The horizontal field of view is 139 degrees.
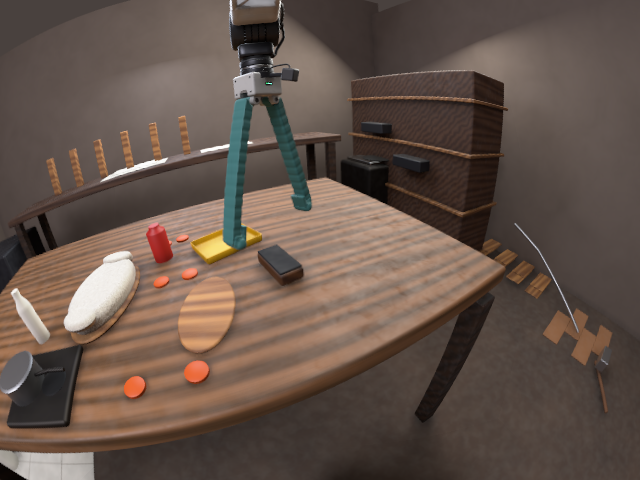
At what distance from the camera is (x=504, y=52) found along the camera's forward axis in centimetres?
126.8

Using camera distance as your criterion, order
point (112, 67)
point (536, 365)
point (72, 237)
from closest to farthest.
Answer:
1. point (536, 365)
2. point (112, 67)
3. point (72, 237)

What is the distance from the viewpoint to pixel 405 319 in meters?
0.45

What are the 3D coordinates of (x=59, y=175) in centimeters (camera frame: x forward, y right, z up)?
(156.3, -246.0, 60.9)

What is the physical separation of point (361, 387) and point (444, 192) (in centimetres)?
127.9

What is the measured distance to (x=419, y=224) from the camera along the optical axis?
0.80 meters

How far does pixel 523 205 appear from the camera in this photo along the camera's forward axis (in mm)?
1596

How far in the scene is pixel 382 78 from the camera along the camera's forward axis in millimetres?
1739

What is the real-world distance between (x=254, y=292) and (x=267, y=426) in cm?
72.9

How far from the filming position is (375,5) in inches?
87.57

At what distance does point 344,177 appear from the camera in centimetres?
230.4

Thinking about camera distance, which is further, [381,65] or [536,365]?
[381,65]

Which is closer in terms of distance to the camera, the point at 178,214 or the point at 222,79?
the point at 178,214

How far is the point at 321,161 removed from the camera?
9.285 feet

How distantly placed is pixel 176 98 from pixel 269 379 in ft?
8.06

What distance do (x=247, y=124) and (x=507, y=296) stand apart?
1.80 m

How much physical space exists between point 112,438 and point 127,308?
329 millimetres

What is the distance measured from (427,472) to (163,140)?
287.1 centimetres

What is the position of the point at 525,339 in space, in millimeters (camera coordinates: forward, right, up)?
(1092, 1156, -560)

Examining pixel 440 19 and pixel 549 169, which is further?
pixel 440 19

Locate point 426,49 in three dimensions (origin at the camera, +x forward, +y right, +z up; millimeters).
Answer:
(1890, 1005, 1797)

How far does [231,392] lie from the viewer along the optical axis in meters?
0.33

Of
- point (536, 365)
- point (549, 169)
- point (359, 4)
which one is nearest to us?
point (536, 365)
